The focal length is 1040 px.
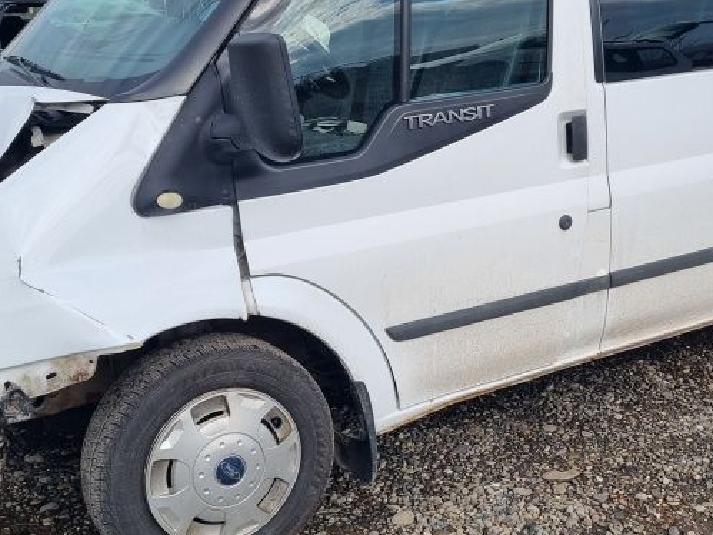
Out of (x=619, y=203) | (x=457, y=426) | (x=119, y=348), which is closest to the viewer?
(x=119, y=348)

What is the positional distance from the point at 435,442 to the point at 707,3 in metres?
1.94

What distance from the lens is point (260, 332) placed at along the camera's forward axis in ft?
10.7

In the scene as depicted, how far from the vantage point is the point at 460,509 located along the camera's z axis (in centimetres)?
360

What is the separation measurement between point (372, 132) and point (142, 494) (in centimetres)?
124

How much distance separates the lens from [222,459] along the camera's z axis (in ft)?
10.2

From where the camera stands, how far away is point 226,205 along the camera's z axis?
2.98 m

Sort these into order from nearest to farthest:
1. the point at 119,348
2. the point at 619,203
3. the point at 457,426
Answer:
the point at 119,348 < the point at 619,203 < the point at 457,426

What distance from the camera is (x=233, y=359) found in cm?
307

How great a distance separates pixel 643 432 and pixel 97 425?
214cm

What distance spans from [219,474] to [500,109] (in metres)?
1.41

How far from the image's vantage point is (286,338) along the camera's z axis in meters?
3.37

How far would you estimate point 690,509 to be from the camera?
11.5 feet

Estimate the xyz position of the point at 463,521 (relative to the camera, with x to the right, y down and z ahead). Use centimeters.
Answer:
(36, 86, 353)

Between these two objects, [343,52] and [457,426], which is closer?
[343,52]

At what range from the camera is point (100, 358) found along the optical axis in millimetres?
3237

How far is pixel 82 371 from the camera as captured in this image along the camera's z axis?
2.95 meters

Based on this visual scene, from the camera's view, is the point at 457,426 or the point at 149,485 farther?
the point at 457,426

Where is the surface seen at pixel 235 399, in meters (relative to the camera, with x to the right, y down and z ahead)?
(-0.35, 0.39, 3.11)

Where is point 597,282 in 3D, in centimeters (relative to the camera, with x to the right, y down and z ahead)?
(85, 5, 362)

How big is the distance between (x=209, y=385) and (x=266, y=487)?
15.4 inches

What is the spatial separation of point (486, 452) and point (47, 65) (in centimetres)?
209

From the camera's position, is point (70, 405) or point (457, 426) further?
point (457, 426)
